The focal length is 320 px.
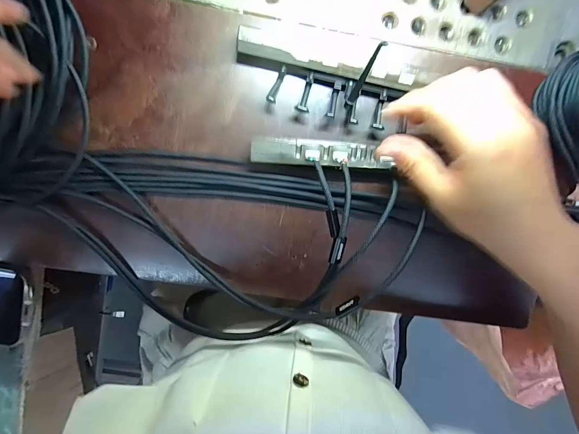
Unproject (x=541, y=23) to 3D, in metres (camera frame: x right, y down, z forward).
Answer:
(0.208, -0.160, 0.260)

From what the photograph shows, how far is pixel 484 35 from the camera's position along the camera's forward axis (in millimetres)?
261

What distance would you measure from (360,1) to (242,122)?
13.6 cm

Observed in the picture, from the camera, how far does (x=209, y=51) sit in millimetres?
249

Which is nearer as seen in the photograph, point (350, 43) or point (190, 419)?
point (190, 419)

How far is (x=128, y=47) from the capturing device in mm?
248

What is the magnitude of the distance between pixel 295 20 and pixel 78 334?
710mm

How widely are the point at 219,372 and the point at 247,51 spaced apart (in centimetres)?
24.4

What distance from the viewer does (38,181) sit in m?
0.249

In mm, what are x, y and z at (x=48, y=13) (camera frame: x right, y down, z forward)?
(-156, -132, 205)

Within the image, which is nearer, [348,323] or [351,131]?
[351,131]

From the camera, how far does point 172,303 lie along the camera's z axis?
0.449 m

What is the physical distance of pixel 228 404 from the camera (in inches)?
8.34

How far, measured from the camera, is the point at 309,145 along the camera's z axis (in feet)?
0.819

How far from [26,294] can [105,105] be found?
0.645 feet

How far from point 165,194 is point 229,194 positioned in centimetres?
5.5

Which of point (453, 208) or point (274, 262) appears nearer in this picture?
point (453, 208)

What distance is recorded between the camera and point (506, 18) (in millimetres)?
259

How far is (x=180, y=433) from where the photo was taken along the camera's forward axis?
0.194 m

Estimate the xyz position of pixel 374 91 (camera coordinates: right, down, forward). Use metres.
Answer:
(0.067, -0.100, 0.251)

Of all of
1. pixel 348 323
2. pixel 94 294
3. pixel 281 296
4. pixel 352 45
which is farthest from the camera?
pixel 94 294

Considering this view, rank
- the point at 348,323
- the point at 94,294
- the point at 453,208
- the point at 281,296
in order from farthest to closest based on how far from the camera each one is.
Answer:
the point at 94,294 → the point at 348,323 → the point at 281,296 → the point at 453,208

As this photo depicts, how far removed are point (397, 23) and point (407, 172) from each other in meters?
0.135
